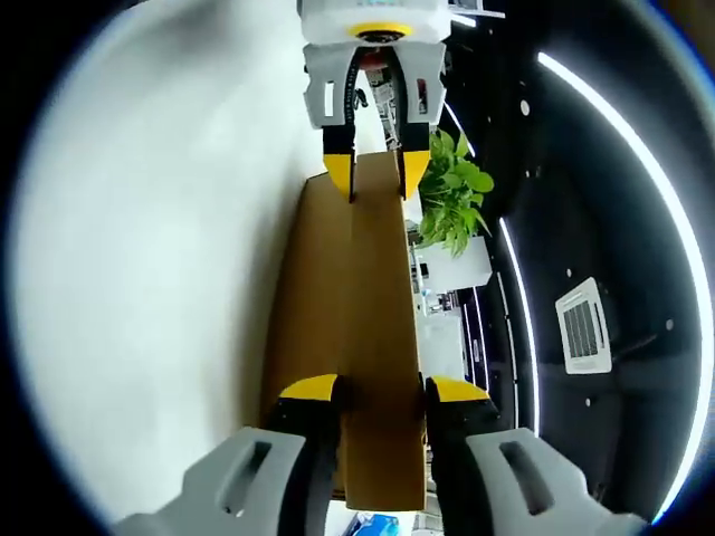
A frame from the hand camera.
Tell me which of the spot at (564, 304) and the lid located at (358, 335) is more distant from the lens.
The spot at (564, 304)
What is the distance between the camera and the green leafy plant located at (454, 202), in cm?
60.6 cm
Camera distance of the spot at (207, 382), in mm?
96 mm
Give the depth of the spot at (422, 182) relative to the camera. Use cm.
60.0 cm
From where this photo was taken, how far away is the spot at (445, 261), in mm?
5192 mm
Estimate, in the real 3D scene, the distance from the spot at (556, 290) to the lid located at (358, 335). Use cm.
318.4 cm
